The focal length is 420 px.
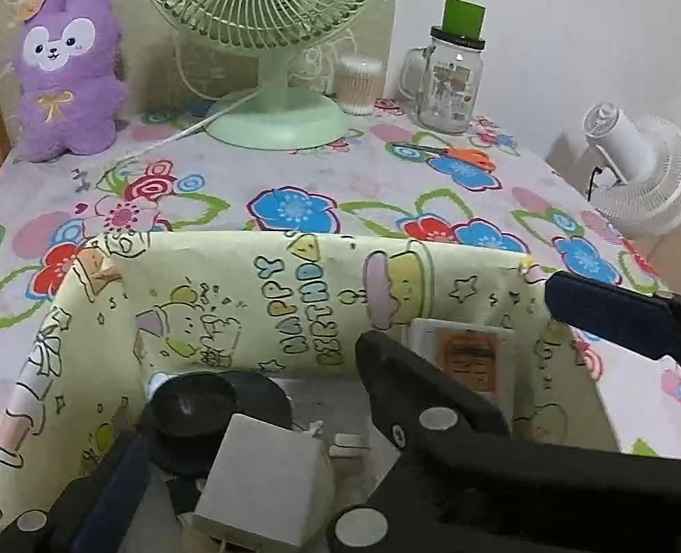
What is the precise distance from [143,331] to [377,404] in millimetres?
133

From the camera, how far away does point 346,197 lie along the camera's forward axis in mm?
373

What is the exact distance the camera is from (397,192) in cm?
39.3

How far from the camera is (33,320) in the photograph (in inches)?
8.87

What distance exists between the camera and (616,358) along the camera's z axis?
275 mm

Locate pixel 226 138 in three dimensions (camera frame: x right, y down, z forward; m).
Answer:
(-0.121, -0.156, 0.434)

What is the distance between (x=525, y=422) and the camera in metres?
0.154

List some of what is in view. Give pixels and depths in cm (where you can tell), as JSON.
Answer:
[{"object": "bench", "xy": [347, 176], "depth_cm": 40.3}, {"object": "plush toy", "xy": [68, 67], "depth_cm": 33.8}, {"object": "paper-lined box", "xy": [251, 277], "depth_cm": 16.5}, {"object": "white charger", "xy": [258, 483], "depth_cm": 13.8}, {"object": "glass jar", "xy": [450, 80]}]

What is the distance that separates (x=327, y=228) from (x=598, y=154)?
66.2 centimetres

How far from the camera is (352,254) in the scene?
0.166m

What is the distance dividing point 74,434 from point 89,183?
32.3cm

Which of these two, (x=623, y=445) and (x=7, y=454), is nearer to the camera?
(x=7, y=454)

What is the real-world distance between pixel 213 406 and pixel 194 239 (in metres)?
0.077

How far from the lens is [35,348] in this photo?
0.344ft

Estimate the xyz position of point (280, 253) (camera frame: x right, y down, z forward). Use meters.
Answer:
(-0.023, -0.009, 0.161)

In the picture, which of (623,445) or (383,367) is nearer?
(383,367)

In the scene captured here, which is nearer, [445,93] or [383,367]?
[383,367]

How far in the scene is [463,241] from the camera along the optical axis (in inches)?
13.71
